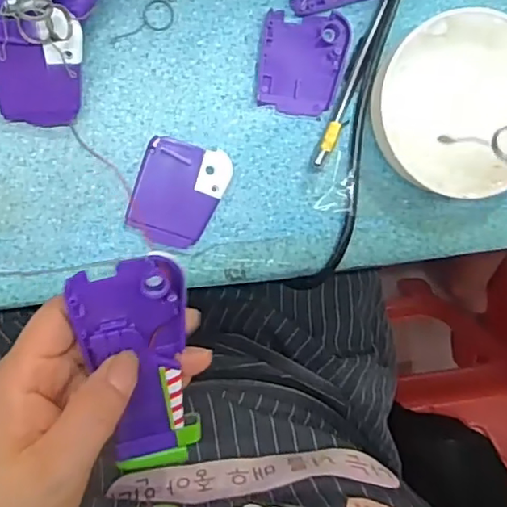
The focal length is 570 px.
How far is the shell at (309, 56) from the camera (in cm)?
34.1
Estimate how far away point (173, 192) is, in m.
0.337
